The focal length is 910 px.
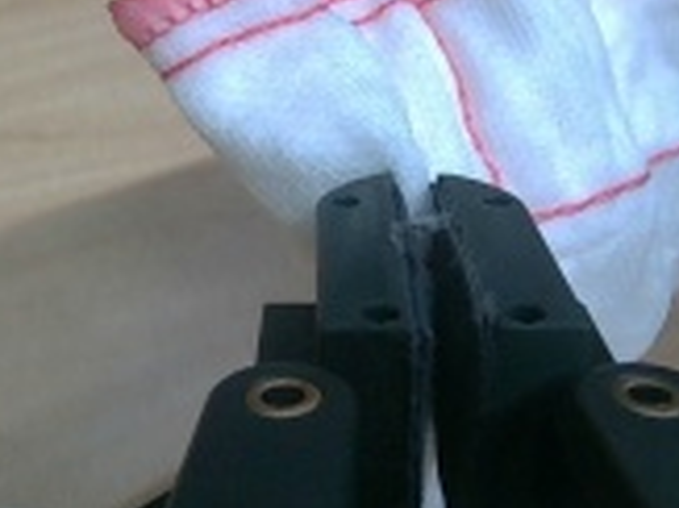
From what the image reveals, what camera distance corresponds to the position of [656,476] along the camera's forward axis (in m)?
0.06

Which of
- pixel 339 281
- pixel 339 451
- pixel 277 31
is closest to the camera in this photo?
pixel 339 451

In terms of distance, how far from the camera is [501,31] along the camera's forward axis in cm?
13.7

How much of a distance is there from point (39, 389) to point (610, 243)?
0.11 meters

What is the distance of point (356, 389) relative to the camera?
0.08m

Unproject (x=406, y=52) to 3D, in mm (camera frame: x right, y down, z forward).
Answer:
(10, -30, 131)

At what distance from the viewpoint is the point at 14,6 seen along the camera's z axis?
244mm

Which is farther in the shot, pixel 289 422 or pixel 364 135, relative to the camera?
pixel 364 135

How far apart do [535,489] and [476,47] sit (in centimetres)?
7.7

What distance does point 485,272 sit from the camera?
88 mm

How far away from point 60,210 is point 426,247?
127 mm

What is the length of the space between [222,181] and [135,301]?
0.04 metres

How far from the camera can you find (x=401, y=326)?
8.0cm

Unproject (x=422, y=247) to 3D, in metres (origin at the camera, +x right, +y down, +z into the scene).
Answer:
(0.009, -0.001, 0.101)

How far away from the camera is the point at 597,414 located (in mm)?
70

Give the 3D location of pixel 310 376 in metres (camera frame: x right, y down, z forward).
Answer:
(-0.002, 0.010, 0.074)

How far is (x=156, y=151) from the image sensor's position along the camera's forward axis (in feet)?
0.74

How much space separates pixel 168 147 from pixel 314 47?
0.396 ft

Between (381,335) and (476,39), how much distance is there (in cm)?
7.3

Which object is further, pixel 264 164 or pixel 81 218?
pixel 81 218

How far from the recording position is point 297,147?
114 mm

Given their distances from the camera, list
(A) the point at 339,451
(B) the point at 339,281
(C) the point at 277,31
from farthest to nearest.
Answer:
(C) the point at 277,31
(B) the point at 339,281
(A) the point at 339,451

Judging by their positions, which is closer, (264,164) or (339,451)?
(339,451)
